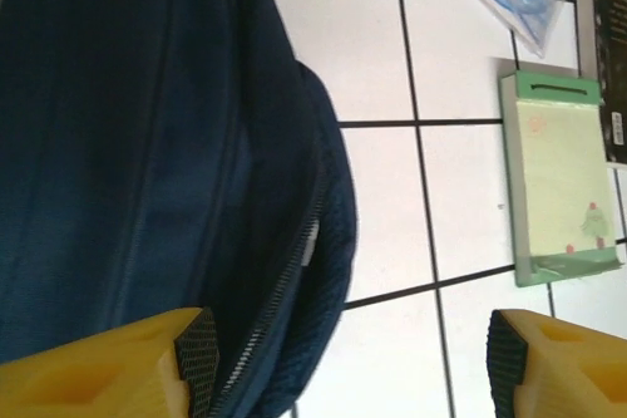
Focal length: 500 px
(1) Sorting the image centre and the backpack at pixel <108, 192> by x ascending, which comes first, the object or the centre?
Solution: the object
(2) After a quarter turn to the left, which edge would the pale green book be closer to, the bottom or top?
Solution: top
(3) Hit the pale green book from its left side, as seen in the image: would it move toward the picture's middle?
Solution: no
